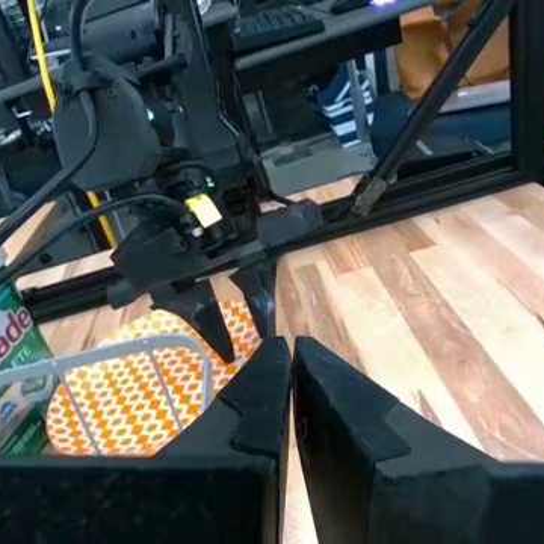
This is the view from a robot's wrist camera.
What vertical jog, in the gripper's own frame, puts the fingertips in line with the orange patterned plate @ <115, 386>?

down by 18.6cm

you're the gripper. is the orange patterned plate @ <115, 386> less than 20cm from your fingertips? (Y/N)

N

